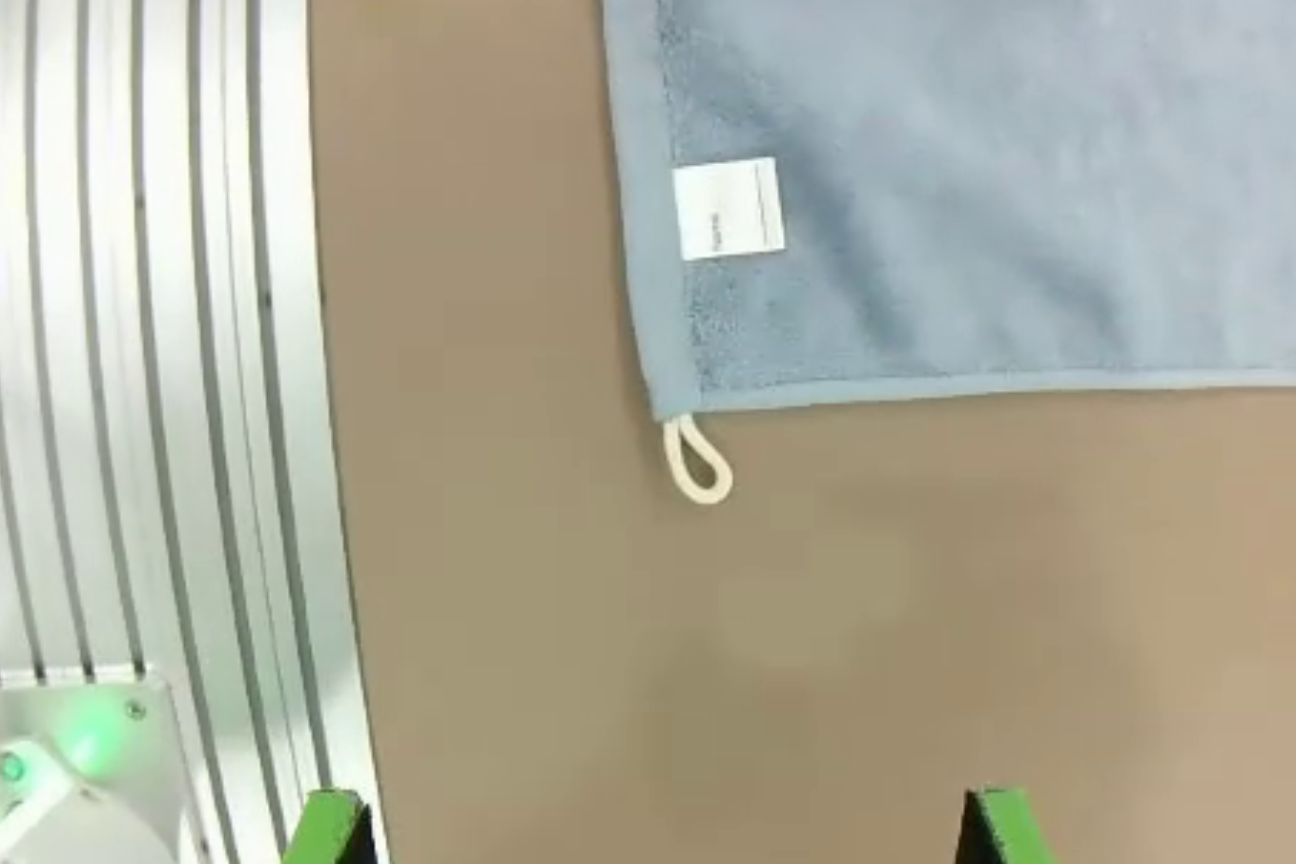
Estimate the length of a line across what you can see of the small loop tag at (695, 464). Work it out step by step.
Physical span ≈ 3.3 cm
Edge pixels: (664, 425), (723, 500)
Span in the image = sqrt((723 - 664)^2 + (500 - 425)^2) = 95 px
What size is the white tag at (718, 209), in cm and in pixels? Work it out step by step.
Physical span ≈ 3.4 cm
Edge pixels: (679, 214), (779, 203)
Span in the image = sqrt((779 - 679)^2 + (214 - 203)^2) = 101 px
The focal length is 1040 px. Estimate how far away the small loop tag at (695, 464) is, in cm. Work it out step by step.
Distance from the camera = focal length * physical span / span in the image = 1040 * 3.3 / 95 = 36.1 cm
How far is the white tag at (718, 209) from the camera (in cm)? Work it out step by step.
Distance from the camera = focal length * physical span / span in the image = 1040 * 3.4 / 101 = 35.0 cm
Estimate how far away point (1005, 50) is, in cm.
33.1
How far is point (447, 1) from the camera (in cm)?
30.9
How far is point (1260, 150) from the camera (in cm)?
34.9
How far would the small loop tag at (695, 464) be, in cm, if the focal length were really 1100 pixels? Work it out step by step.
Distance from the camera = focal length * physical span / span in the image = 1100 * 3.3 / 95 = 38.2 cm
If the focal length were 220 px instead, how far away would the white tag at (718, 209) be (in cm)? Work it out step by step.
Distance from the camera = focal length * physical span / span in the image = 220 * 3.4 / 101 = 7.4 cm
